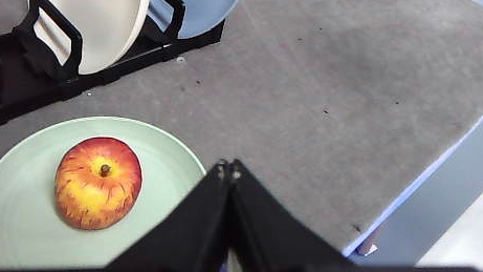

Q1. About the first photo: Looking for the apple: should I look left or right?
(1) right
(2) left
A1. 2

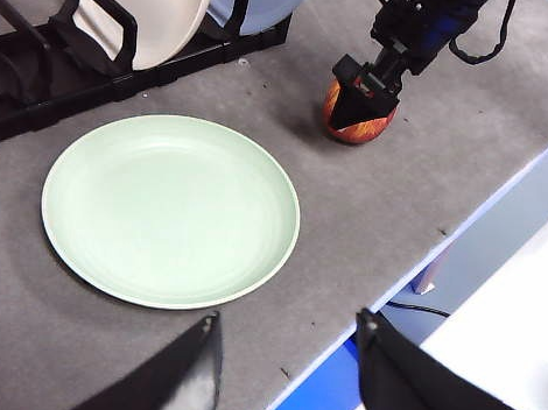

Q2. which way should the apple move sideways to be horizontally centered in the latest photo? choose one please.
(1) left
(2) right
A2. 1

